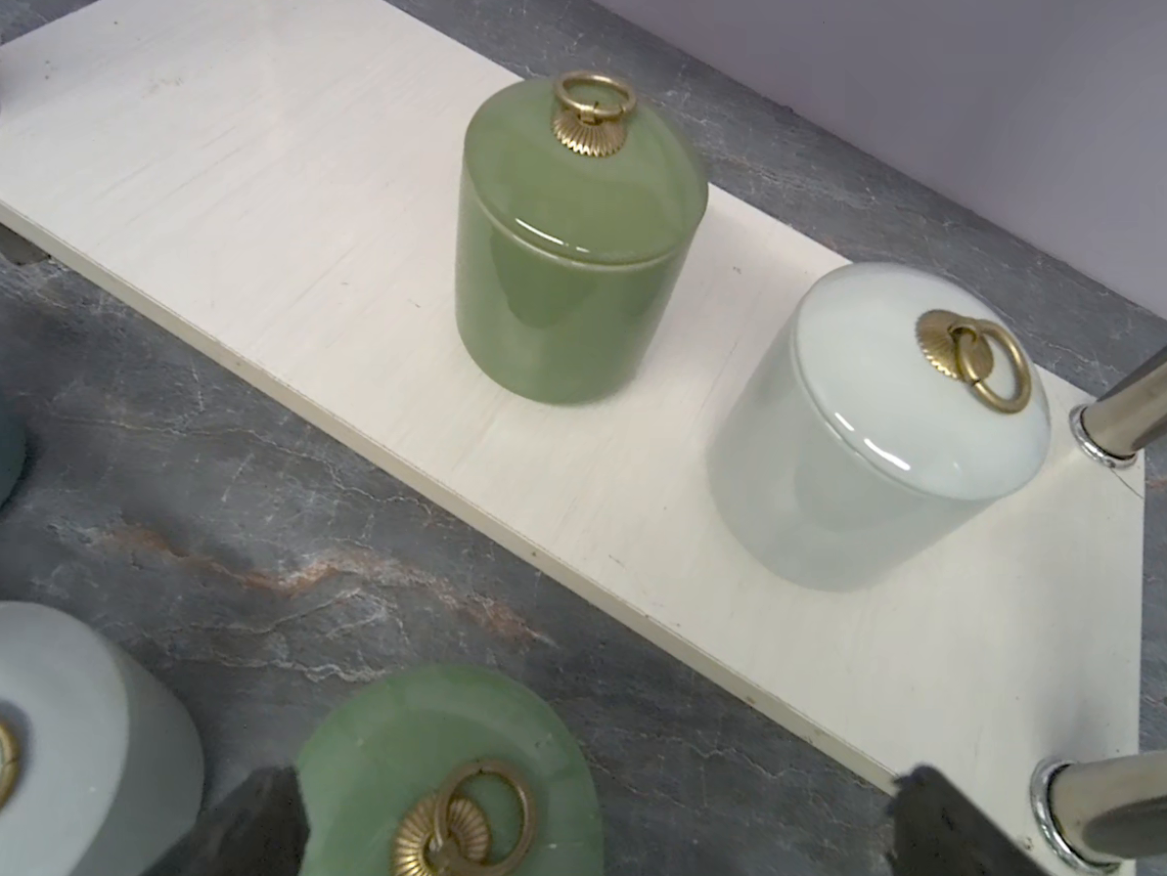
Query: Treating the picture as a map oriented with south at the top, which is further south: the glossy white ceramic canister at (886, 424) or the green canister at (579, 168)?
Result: the green canister
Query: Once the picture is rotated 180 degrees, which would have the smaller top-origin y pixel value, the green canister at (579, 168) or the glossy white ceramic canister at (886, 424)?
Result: the glossy white ceramic canister
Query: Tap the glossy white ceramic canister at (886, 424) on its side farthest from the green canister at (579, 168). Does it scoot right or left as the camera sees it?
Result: left
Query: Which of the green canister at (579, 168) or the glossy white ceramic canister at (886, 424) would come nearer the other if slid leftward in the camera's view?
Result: the glossy white ceramic canister
